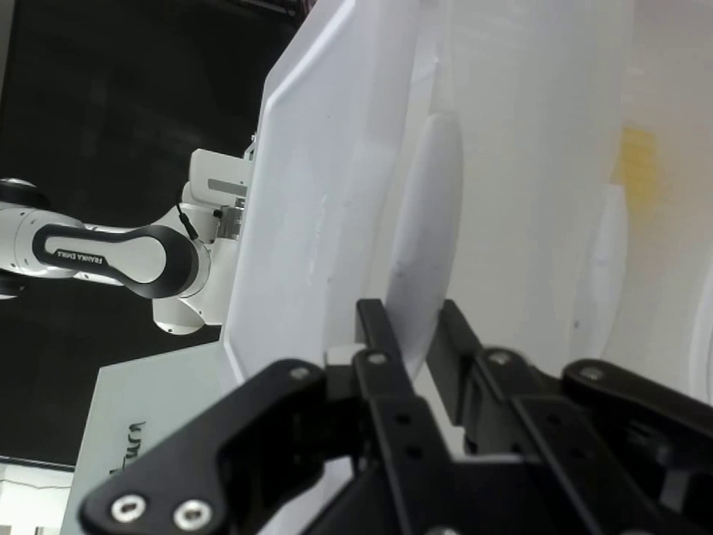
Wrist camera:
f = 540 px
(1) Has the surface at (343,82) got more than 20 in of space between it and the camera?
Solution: no
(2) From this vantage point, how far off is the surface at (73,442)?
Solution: roughly 1.877 m
